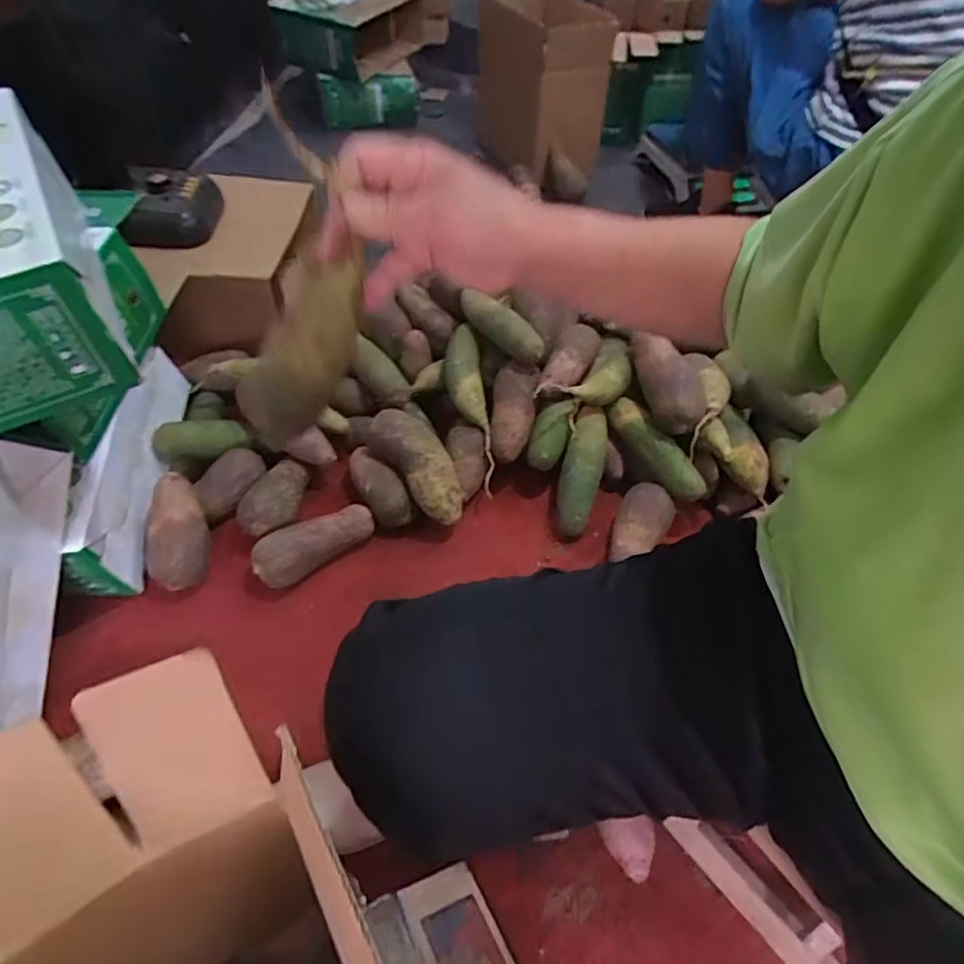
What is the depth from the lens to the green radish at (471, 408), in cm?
91.3
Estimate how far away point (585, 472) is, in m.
0.859
